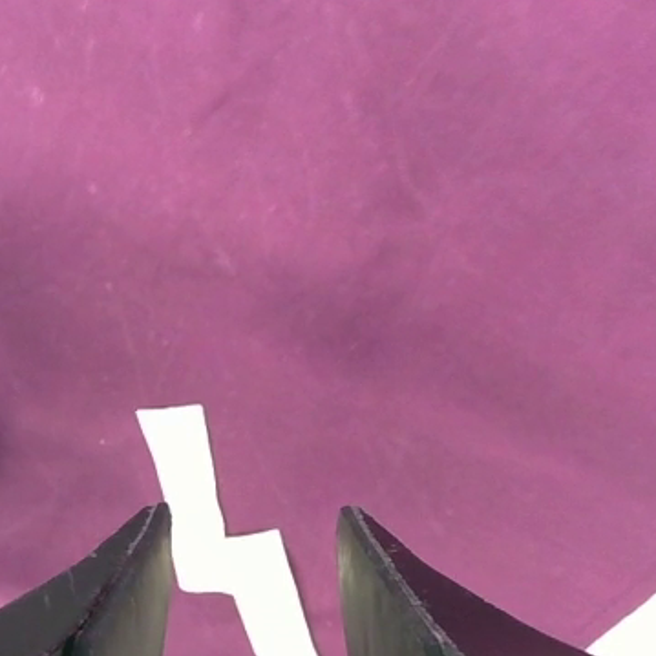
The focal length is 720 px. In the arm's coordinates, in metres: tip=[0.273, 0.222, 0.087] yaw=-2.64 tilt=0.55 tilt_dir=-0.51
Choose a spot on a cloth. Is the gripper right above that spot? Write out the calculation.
Cloth: pixel (474, 256)
Where the gripper would land: (332, 401)
Gap right in the image ≈ 0.035 m
Gap up in the image ≈ 0.045 m
Image right, in the arm's axes = (cos(yaw), sin(yaw)) = (cos(-2.64), sin(-2.64)) = (-0.877, -0.481)
Image up, in the arm's axes = (-sin(yaw), cos(yaw)) = (0.481, -0.877)
Move = gap right · image right + gap up · image up = 0.035 · (-0.877, -0.481) + 0.045 · (0.481, -0.877) = (-0.009, -0.056) m
Target = tip + move = (0.273, 0.222) + (-0.009, -0.056) = (0.264, 0.166) m
Length of the move = √((-0.009)² + (-0.056)²) = 0.057 m
Lined up (within 0.02 m)? 0.057 ≥ 0.02, so no
